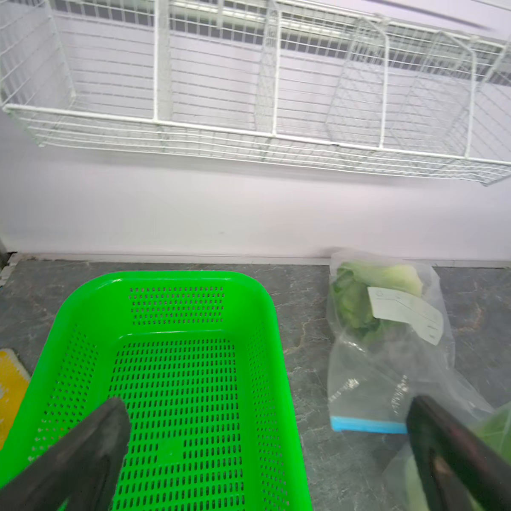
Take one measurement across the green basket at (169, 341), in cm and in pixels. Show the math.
True span ≈ 26.2 cm
Opposite edges: (27, 391), (289, 391)
Span in pixels = 289 - 27 = 262 px
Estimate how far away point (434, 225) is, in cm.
65.1
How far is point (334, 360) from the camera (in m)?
0.47
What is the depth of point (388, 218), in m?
0.62
